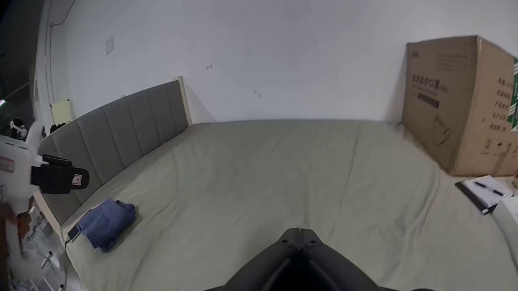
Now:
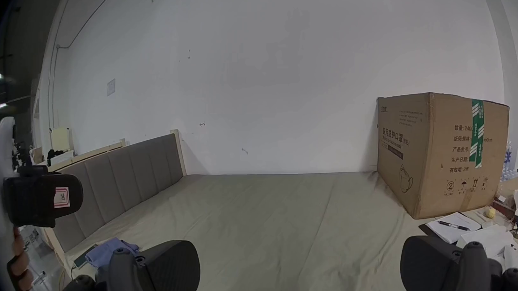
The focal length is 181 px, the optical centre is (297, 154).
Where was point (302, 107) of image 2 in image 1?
[323, 45]
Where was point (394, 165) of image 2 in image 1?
[426, 115]
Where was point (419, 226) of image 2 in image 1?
[455, 184]
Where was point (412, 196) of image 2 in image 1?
[448, 150]
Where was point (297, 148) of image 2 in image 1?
[316, 90]
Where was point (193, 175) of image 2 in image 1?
[199, 124]
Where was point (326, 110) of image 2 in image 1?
[350, 50]
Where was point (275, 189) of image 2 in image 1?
[292, 133]
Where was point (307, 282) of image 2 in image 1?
[344, 243]
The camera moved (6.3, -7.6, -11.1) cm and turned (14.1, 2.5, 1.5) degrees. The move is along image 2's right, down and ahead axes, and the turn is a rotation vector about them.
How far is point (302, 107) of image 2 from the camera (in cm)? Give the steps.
In image 1: (323, 45)
Lens distortion: too large to triangulate
Depth ≈ 114.7 cm
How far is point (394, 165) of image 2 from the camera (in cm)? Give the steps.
In image 1: (426, 115)
Lens distortion: too large to triangulate
Depth ≈ 86.3 cm
